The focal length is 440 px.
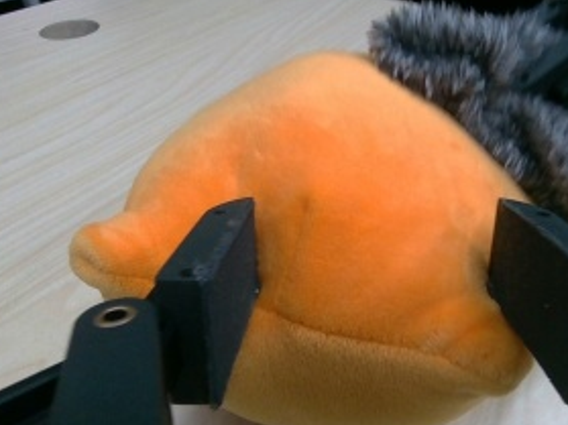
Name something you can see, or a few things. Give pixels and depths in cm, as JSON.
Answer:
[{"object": "grey cloth", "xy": [554, 141], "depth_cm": 12.2}]

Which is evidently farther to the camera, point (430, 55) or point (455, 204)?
point (430, 55)

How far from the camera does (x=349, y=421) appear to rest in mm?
94

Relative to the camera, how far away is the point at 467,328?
0.280ft

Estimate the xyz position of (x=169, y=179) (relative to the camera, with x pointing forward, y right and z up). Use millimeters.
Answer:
(102, -25, 7)

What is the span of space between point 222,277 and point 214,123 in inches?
1.85

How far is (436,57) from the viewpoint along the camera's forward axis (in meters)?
0.13

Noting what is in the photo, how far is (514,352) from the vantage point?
85mm

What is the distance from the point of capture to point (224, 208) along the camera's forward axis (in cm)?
9.4

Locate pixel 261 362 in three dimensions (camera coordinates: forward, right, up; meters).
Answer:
(0.093, -0.004, -0.031)

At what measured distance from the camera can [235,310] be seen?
0.08m

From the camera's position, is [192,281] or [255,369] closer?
[192,281]

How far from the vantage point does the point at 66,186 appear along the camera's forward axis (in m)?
0.25

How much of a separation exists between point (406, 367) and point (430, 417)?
0.053 feet

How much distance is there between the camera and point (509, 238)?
0.09 m

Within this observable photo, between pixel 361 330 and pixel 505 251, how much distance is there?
35mm

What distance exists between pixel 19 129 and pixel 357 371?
289mm

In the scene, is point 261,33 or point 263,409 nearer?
point 263,409
